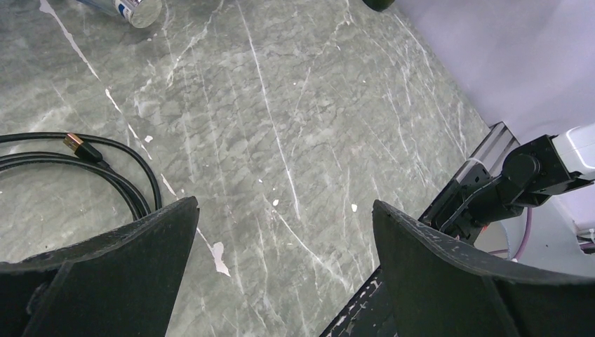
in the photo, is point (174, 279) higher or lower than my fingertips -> lower
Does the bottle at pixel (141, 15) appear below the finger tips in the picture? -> no
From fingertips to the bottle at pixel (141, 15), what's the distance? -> approx. 9 inches
